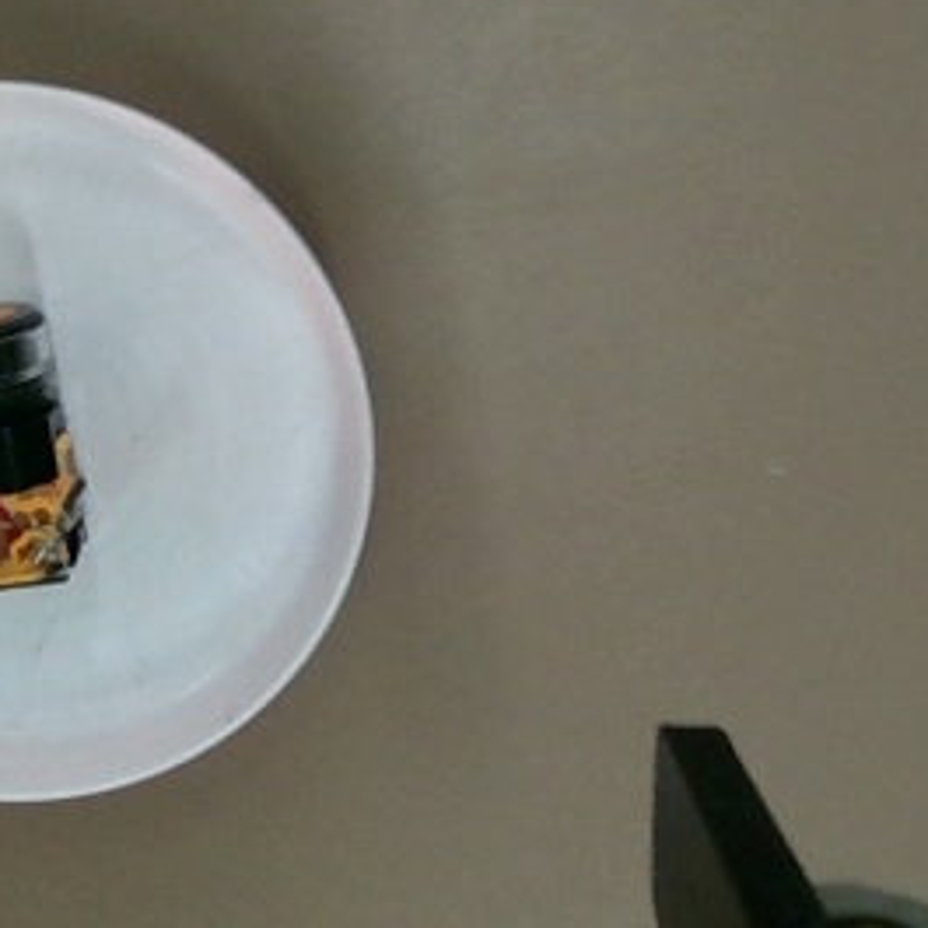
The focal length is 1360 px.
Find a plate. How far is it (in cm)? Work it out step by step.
Position in the image: (204, 355)
Edges: (1, 85), (1, 796)
Size in the image = 796 - 85 = 711 px
Actual size ≈ 18.4 cm
Depth = focal length × actual size / size in the image = 1360 × 18.4 / 711 = 35.2 cm
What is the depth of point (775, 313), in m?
0.355
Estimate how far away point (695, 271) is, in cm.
35.4
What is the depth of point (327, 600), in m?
0.343
